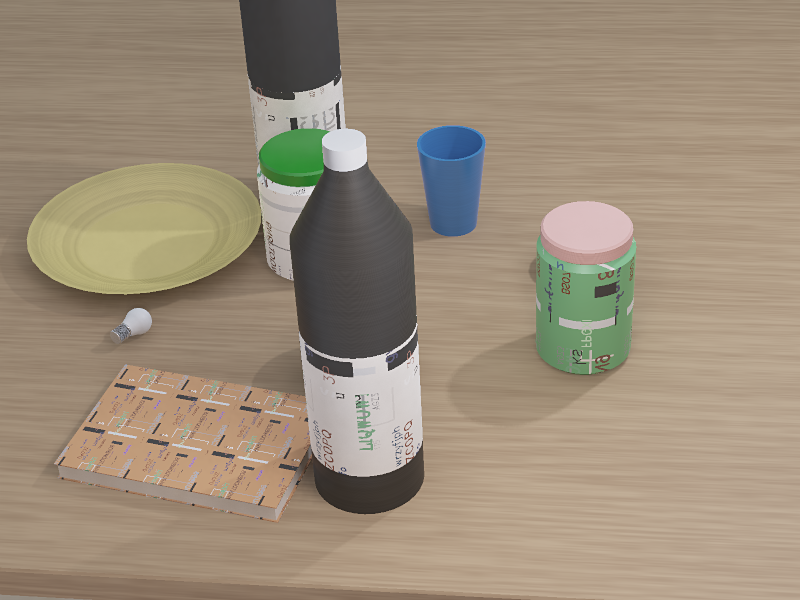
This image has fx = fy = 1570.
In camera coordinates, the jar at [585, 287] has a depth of 1.28 m.
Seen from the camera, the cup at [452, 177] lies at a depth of 1.47 m.
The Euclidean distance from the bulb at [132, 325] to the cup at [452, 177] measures 0.33 m.
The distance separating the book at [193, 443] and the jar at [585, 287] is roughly 0.34 m.
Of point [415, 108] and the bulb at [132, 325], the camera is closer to the bulb at [132, 325].
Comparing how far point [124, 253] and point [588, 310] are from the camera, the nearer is point [588, 310].
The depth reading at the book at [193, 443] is 1.27 m.
